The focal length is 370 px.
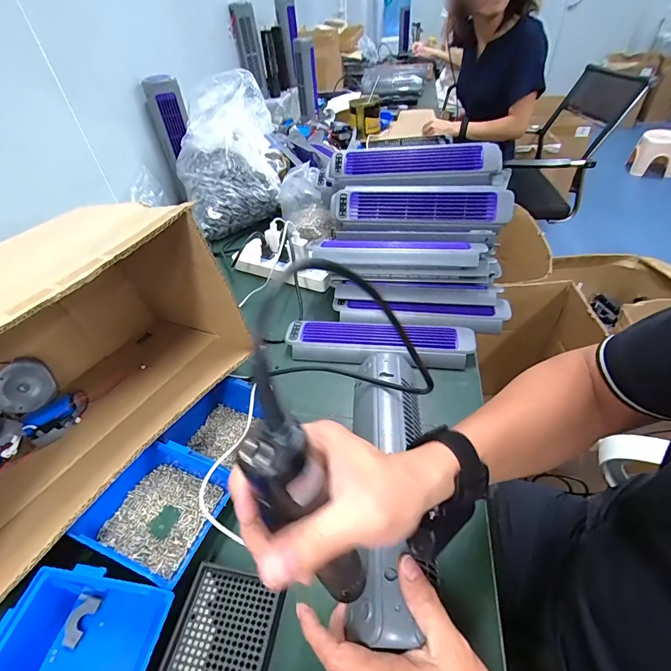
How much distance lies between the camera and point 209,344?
1.953 feet

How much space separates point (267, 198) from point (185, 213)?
53.5 cm

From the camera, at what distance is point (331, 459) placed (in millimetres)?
225

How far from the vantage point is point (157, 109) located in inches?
37.66

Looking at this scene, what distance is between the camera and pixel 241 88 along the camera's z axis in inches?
32.94

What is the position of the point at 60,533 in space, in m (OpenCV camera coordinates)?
(-0.266, 0.191, 0.358)

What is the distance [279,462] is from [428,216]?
0.583 metres

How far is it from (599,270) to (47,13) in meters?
2.698

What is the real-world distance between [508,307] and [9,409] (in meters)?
0.779

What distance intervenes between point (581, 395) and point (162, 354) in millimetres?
580

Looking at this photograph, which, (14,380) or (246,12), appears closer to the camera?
(14,380)

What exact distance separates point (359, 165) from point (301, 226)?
212 millimetres

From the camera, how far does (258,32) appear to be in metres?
1.399

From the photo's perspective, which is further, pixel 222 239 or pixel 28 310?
pixel 222 239

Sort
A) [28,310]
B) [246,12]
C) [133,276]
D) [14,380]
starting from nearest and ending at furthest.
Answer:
[28,310], [14,380], [133,276], [246,12]

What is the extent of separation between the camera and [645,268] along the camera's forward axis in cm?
162.8

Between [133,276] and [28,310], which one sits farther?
[133,276]

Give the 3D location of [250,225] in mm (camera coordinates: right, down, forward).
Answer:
(-222, -287, 965)

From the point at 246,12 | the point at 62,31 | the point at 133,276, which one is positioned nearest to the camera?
the point at 133,276

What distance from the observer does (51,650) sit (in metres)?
0.353

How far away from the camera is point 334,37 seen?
191.8 centimetres

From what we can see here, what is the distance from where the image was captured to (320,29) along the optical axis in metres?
1.960

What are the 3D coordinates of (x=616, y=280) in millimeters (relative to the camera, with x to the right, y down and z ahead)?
(1297, -256, 1709)
